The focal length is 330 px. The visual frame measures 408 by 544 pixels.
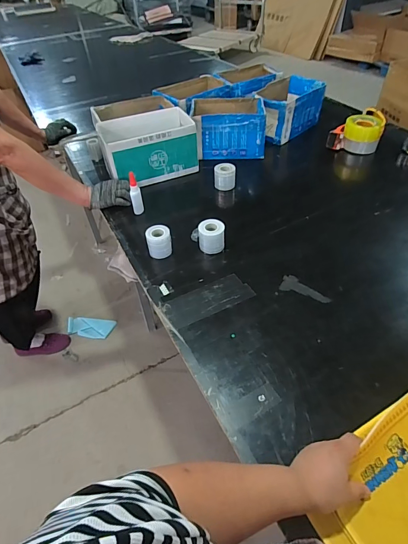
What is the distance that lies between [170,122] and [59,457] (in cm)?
134.4

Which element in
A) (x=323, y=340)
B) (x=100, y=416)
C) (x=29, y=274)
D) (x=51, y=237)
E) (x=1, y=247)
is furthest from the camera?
(x=51, y=237)

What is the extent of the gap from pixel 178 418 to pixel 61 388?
1.858 ft

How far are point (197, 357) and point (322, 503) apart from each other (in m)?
0.315

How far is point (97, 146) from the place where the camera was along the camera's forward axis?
124.9cm

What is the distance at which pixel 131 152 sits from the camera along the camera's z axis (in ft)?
3.380

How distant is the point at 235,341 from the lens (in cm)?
70.0

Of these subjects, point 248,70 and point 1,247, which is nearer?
point 1,247

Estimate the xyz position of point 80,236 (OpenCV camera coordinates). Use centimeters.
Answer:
(-86.2, -24.5, 233.0)

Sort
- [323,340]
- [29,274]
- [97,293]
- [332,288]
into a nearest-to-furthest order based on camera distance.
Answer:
[323,340] → [332,288] → [29,274] → [97,293]

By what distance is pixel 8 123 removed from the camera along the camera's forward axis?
4.103 feet

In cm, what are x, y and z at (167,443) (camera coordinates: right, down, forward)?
(-14.9, 70.0, 136.7)

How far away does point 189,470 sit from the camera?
39.0 cm

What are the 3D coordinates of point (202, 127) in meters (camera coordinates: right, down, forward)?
(-0.007, -0.500, 1.161)

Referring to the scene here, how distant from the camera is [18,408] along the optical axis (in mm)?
1514

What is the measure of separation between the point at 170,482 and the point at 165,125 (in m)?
1.109

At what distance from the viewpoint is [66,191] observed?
982 mm

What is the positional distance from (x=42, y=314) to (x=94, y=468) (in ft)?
2.805

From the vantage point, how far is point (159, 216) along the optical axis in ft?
3.352

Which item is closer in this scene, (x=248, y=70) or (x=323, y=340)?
(x=323, y=340)

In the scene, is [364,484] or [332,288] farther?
[332,288]

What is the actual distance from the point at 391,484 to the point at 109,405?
1.221 metres

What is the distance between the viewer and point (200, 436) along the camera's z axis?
137.1 cm
